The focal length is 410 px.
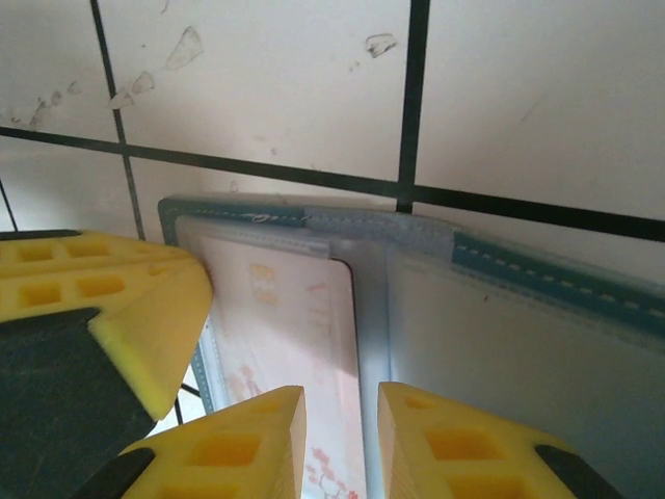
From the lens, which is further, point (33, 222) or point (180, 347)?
point (33, 222)

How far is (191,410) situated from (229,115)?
0.132 m

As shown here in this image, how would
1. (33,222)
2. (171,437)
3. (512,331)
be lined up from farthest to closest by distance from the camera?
(33,222) > (512,331) > (171,437)

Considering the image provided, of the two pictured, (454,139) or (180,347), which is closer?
(454,139)

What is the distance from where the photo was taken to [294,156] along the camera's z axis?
0.105m

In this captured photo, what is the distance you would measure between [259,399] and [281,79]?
7.3 cm

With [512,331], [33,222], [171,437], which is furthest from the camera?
[33,222]

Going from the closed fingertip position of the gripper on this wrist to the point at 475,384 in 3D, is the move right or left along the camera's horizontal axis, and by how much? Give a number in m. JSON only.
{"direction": "right", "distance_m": 0.032}

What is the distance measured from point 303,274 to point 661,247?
75mm

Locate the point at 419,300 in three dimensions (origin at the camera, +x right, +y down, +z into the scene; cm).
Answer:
(2.1, 1.1, 9.8)

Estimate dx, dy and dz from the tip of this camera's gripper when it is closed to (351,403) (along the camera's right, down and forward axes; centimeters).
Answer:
(0.3, 0.8, 2.2)

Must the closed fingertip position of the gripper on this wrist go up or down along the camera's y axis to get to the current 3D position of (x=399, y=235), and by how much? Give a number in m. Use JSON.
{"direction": "up", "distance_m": 0.039}

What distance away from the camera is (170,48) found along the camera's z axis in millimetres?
112

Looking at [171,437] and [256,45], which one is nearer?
[171,437]

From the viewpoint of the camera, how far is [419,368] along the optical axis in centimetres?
10.4

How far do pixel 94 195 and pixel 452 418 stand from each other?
0.151 metres

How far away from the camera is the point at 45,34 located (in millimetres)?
136

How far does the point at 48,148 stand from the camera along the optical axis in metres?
0.161

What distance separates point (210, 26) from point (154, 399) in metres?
0.093

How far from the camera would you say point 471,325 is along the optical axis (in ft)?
0.308

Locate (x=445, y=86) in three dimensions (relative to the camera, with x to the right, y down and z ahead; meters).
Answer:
(0.022, -0.033, 0.081)

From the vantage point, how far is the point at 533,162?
7.8 centimetres

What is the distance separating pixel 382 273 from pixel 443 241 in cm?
1.7

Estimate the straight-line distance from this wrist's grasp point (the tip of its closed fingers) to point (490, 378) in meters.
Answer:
0.036

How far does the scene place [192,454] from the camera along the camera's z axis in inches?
2.56

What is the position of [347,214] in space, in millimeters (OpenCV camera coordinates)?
(4, -10, 101)

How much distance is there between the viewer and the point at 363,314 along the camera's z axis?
0.104m
